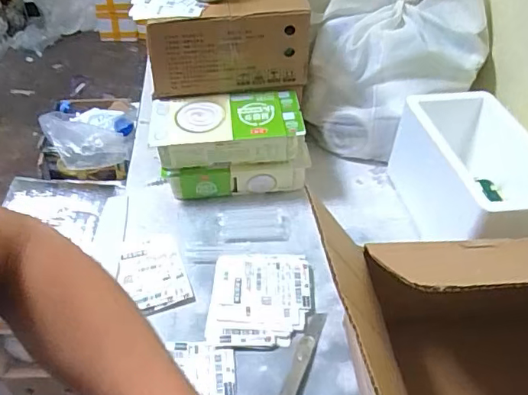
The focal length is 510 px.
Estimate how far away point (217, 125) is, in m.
0.833
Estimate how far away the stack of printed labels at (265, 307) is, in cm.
72.8
